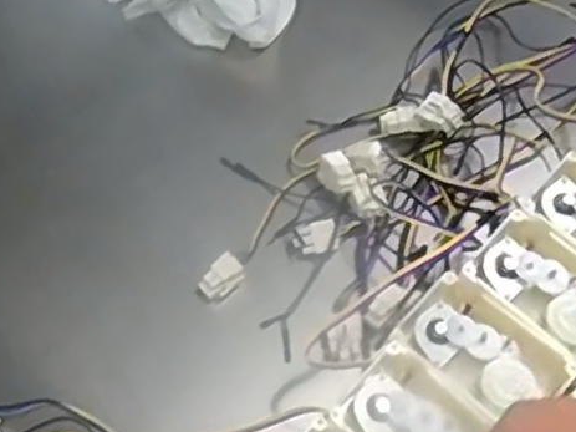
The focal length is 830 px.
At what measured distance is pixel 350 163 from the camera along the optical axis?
0.630 m

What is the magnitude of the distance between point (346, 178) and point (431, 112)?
85 mm

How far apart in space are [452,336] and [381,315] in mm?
153

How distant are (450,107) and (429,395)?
284mm

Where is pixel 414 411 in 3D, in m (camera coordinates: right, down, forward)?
(0.060, 0.093, 0.404)

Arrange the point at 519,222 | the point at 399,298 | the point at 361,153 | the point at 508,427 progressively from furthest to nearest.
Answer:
1. the point at 361,153
2. the point at 399,298
3. the point at 519,222
4. the point at 508,427

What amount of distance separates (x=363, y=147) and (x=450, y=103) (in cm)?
7.4

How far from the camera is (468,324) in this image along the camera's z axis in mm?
424

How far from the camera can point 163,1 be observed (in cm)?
71.0

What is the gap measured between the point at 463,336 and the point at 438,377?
2.6 cm

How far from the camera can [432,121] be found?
64.0 cm

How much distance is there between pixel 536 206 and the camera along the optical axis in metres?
0.457

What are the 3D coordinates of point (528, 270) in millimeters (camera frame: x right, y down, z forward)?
(125, 28, 440)

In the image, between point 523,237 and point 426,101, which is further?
point 426,101

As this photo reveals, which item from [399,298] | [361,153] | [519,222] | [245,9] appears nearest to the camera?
[519,222]

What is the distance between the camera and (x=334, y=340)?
580 mm

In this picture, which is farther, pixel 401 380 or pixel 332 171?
pixel 332 171

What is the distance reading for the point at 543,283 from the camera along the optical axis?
44.2 cm

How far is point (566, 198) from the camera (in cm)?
46.2

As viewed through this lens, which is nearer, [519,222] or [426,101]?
[519,222]

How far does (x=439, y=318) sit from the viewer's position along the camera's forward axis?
43.2cm

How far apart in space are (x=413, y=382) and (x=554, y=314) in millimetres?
84

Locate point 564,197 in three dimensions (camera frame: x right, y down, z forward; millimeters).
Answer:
(151, -11, 462)
